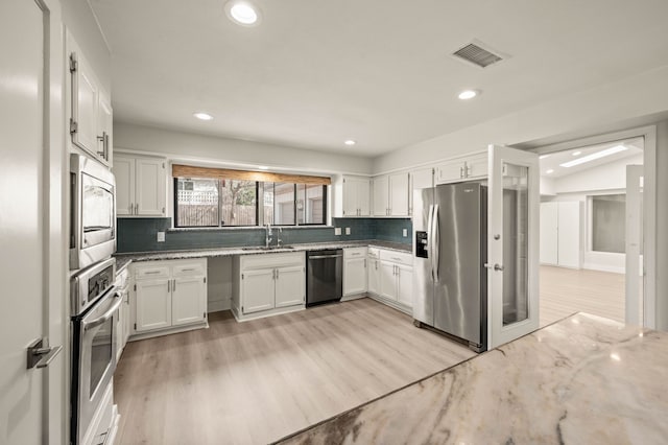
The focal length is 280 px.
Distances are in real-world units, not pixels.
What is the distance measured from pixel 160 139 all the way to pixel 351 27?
2973 mm

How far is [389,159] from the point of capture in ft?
16.0

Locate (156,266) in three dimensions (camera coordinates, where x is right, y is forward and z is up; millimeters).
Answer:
(-2070, 3203, -516)

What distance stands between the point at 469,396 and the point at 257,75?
2459mm

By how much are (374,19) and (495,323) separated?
2695mm

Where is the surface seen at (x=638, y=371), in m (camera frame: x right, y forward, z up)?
(1.00, 0.91, -0.49)

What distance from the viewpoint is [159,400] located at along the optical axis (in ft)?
6.94

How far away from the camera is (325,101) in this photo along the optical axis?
276 centimetres

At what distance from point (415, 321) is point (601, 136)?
2758mm

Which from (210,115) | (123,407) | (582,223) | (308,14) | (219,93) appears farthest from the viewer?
(582,223)

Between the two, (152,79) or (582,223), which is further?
(582,223)

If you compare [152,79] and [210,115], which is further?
[210,115]

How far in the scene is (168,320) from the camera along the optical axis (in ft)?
10.7

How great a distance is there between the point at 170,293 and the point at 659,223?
4878mm

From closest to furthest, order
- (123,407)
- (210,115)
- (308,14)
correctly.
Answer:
(308,14), (123,407), (210,115)

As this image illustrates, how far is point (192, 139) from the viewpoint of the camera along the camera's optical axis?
3729 mm

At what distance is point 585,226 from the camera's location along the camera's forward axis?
7695 mm

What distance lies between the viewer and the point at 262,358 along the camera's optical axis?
276cm

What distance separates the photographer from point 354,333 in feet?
10.9

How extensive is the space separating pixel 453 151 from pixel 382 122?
1.10 metres

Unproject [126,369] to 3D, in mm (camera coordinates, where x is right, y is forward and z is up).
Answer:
(-1906, 2533, -1349)

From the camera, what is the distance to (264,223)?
4.58 meters
